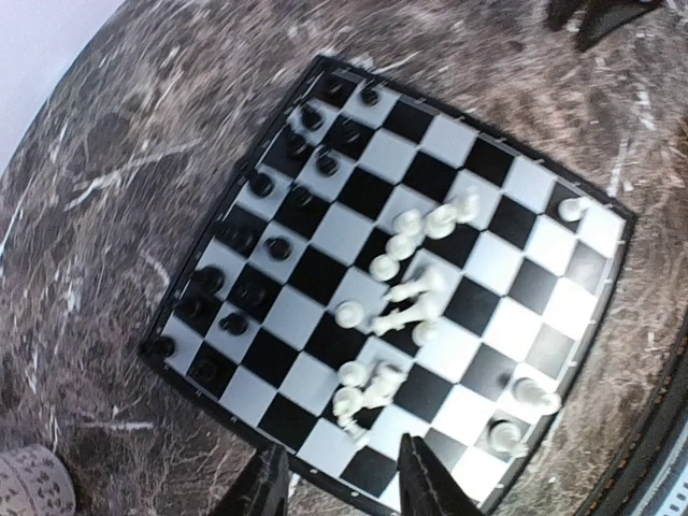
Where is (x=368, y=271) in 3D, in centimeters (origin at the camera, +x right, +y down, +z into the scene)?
(2.1, 0.8, 23.4)

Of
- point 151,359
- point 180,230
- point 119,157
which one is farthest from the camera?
point 119,157

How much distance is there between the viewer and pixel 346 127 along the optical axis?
0.248m

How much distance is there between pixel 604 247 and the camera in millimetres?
212

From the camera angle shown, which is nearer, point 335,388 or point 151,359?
point 335,388

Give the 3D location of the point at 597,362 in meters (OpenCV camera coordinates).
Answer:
(0.191, 0.075, 0.215)

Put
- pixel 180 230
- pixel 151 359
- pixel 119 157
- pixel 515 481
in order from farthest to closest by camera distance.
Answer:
pixel 119 157 > pixel 180 230 > pixel 151 359 > pixel 515 481

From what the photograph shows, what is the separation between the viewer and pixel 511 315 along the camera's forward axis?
21.6 cm

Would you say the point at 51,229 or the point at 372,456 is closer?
the point at 372,456

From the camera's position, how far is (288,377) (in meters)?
0.231

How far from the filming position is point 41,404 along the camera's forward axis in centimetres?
27.6

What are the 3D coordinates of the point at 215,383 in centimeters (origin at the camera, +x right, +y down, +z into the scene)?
(-8.2, 8.6, 23.7)

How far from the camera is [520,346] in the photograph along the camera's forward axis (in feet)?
0.694

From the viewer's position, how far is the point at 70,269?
0.291 metres

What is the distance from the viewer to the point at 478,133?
23.8cm

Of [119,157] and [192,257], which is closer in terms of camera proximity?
[192,257]

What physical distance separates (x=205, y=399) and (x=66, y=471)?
20.9cm

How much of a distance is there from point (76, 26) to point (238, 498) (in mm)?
556

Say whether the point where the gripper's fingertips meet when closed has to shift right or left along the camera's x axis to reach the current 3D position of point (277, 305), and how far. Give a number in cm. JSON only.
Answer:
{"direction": "left", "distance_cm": 4.0}

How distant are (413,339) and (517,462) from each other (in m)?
0.115

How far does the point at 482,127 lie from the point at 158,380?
1.023 feet

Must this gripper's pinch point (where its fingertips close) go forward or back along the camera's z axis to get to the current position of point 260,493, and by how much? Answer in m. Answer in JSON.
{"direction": "back", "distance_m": 0.028}

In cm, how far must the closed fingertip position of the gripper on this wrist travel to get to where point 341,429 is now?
13.9

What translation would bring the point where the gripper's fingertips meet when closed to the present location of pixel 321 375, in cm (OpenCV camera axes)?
(-1.1, 2.0, 13.5)

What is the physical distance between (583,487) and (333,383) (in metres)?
0.214

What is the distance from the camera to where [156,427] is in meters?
0.255

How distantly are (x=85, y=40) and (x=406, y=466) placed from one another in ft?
1.887
